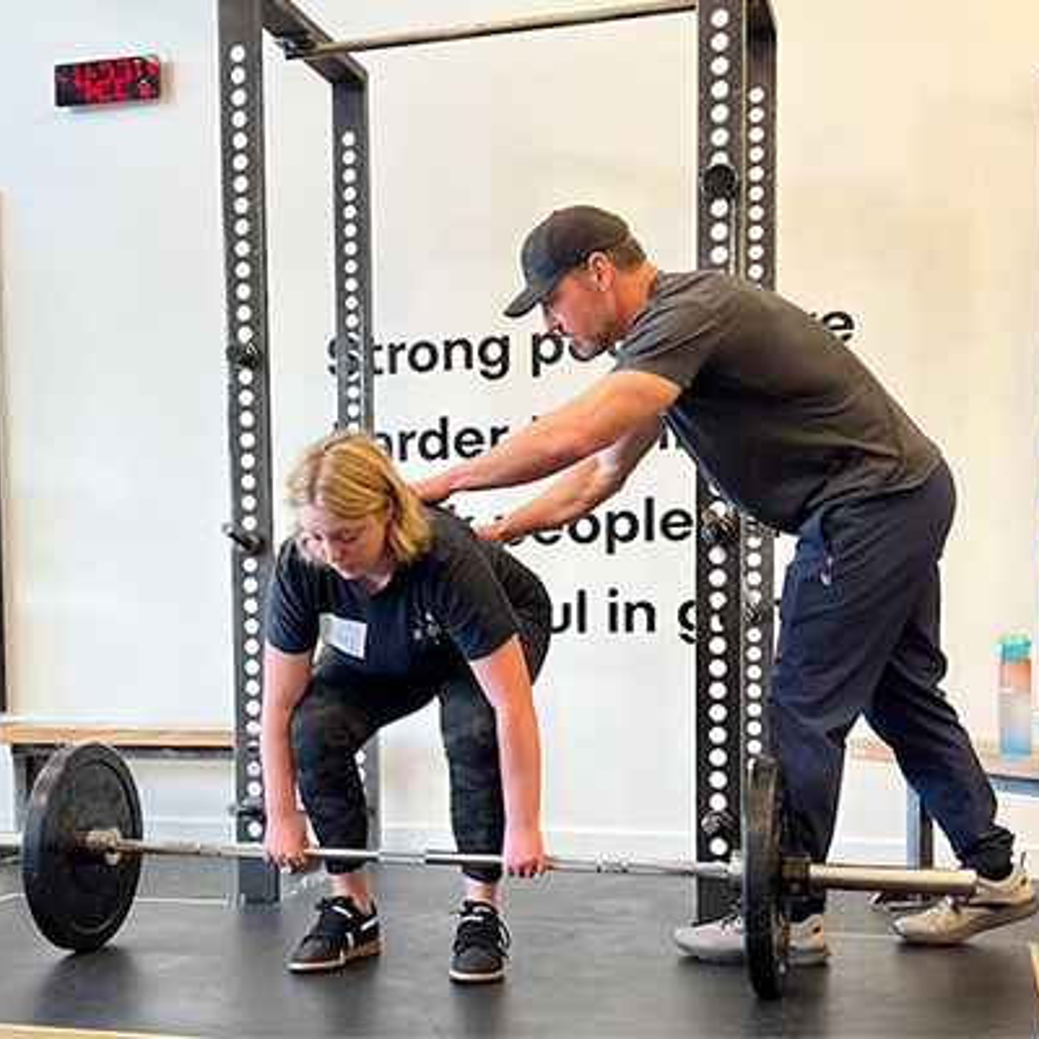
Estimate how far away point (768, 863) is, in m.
1.90
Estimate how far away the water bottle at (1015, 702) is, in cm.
318.2
